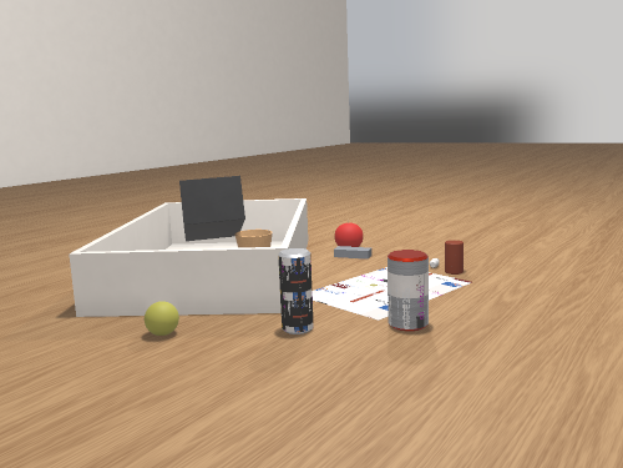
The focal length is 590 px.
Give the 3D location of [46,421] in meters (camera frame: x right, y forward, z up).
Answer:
(-0.323, 0.715, -0.228)

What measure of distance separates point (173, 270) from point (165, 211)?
0.575m

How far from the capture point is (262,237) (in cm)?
135.4

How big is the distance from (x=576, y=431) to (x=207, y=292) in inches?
25.26

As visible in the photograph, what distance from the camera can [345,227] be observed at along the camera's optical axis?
149.7cm

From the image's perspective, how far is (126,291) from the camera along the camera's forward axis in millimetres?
1073

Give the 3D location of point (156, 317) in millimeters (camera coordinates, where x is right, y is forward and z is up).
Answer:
(-251, 950, -135)

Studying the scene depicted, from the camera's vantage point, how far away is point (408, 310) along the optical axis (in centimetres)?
94.8

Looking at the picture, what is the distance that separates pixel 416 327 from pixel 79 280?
2.007 ft

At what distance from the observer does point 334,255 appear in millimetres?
1455

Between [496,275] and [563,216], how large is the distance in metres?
0.737

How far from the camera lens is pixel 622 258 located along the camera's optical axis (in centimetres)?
134.1

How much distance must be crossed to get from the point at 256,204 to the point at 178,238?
0.244 meters

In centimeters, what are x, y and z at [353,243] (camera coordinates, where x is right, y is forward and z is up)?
(10.5, 149.4, -2.5)

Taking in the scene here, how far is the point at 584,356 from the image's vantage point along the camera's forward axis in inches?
33.19

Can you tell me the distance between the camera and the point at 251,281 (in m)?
1.058

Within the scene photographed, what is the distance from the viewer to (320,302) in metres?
1.116
